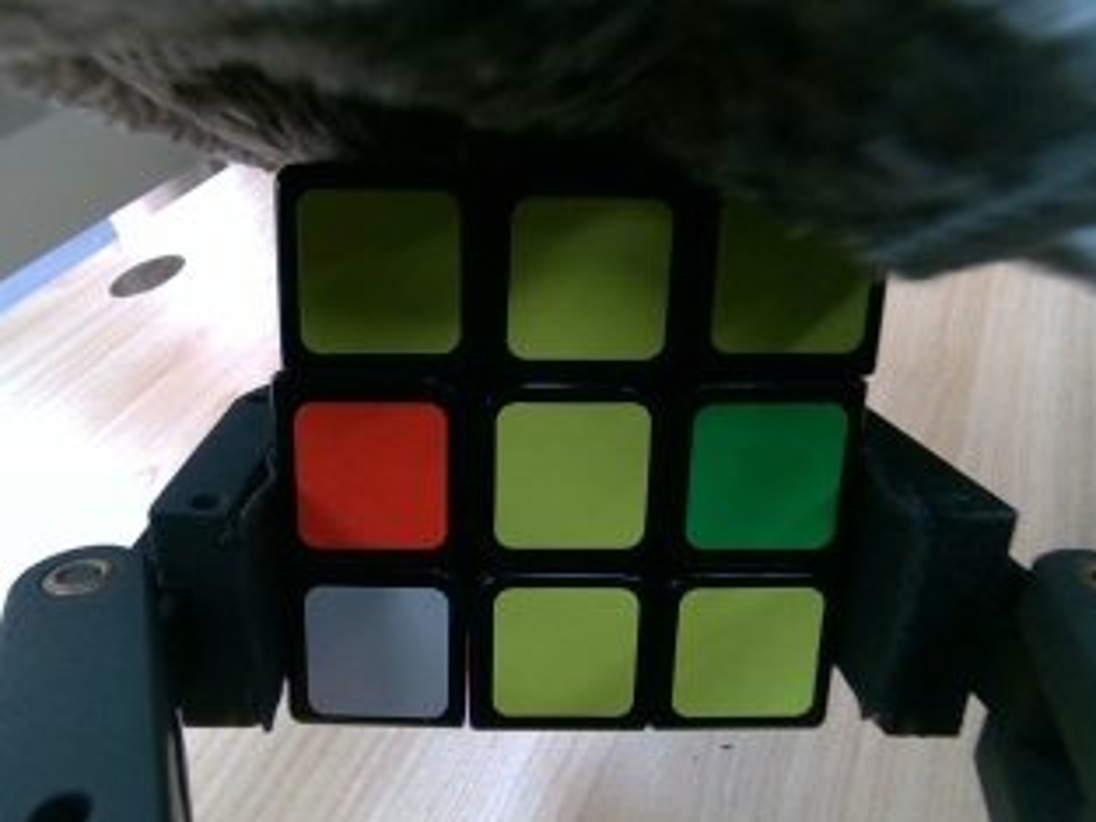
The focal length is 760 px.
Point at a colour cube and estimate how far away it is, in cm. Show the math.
Position in the image: (579, 344)
Edge pixels: (276, 443), (851, 454)
Size in the image = sqrt((851 - 276)^2 + (454 - 443)^2) = 575 px
True size ≈ 6.1 cm
Distance = focal length * true size / size in the image = 760 * 6.1 / 575 = 8.1 cm
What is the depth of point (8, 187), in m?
1.47
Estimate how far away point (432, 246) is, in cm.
7.7
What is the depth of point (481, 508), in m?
0.08
